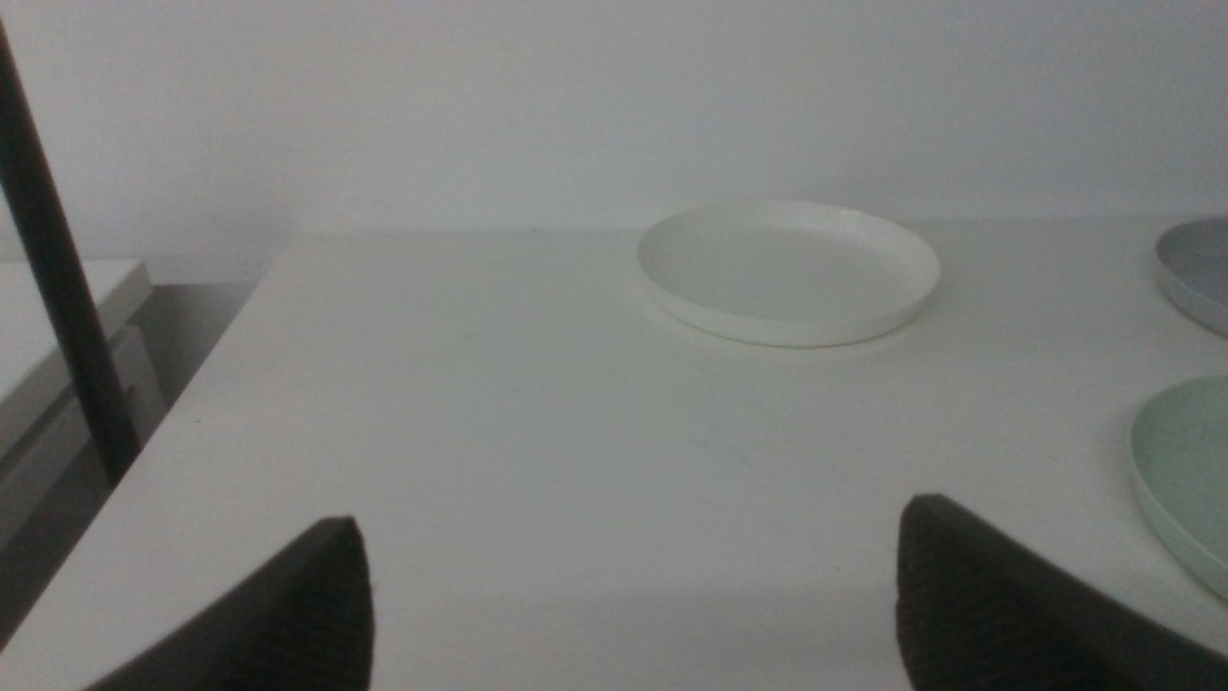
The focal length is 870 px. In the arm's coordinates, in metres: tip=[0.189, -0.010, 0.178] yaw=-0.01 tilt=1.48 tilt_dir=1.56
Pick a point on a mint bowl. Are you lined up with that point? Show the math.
Mint bowl: at (1190, 471)
Where the gripper would land if it went straight down: below the image
Gap right in the image: about 0.246 m
Gap up in the image: about 0.216 m
Image right, in the arm's axes = (cos(yaw), sin(yaw)) = (cos(-0.01), sin(-0.01)) = (1.000, -0.010)
Image up, in the arm's axes = (-sin(yaw), cos(yaw)) = (0.010, 1.000)
Move = gap right * image right + gap up * image up = 0.246 * (1.000, -0.010) + 0.216 * (0.010, 1.000) = (0.248, 0.214) m
Goal = tip + move = (0.189, -0.010) + (0.248, 0.214) = (0.437, 0.204) m
Distance to move = sqrt(0.248^2 + 0.214^2) = 0.328 m
Lined up (within 0.02 m)? 0.328 >= 0.02, so no
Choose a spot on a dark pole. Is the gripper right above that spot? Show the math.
Dark pole: at (58, 260)
Where the gripper would land if it went straight down: below the image
Gap right in the image: about -0.259 m
Gap up in the image: about 0.286 m
Image right, in the arm's axes = (cos(yaw), sin(yaw)) = (cos(-0.01), sin(-0.01)) = (1.000, -0.010)
Image up, in the arm's axes = (-sin(yaw), cos(yaw)) = (0.010, 1.000)
Move = gap right * image right + gap up * image up = -0.259 * (1.000, -0.010) + 0.286 * (0.010, 1.000) = (-0.256, 0.289) m
Goal = tip + move = (0.189, -0.010) + (-0.256, 0.289) = (-0.067, 0.279) m
Distance to move = sqrt((-0.256)^2 + 0.289^2) = 0.386 m
Lined up (within 0.02 m)? 0.386 >= 0.02, so no
